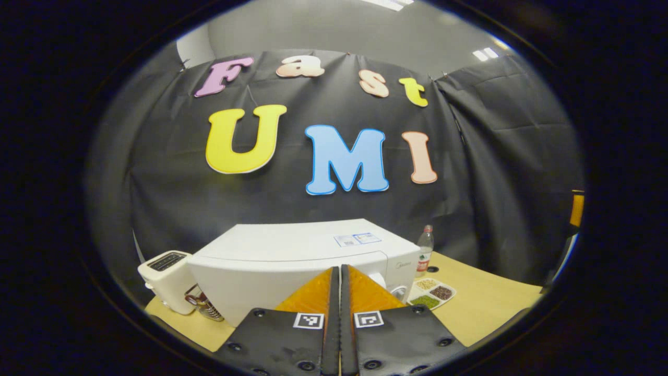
Of the spot at (416, 222) and the closed microwave at (292, 261), the shallower in depth is the closed microwave at (292, 261).
From the closed microwave at (292, 261) to the spot at (416, 222) it is 686mm.
The distance between the lens and the spot at (426, 141) is 819mm.
Relative to the camera, the spot at (339, 86) sits at a depth of 707mm.
A straight line from the spot at (370, 92) to the spot at (426, 141) would be 447mm long.
Between the spot at (385, 226) and the spot at (205, 167), the lens is nearest to the spot at (205, 167).
Seen from the camera, the spot at (428, 87) lies at a depth of 931mm.
